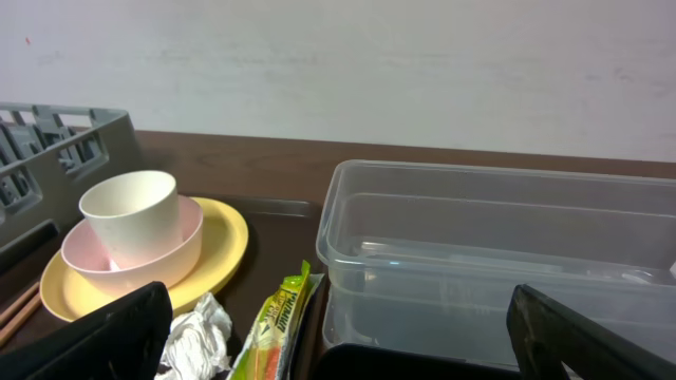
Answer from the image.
Relative to the cup at pixel (146, 226), how far left/right, up/down and forward/back is the pink bowl at pixel (82, 251), using the camera's directions? Round it.
Answer: 7 cm to the left, 2 cm down, 2 cm forward
Is moving the gripper left a move away from the plate at pixel (71, 297)?
Answer: no
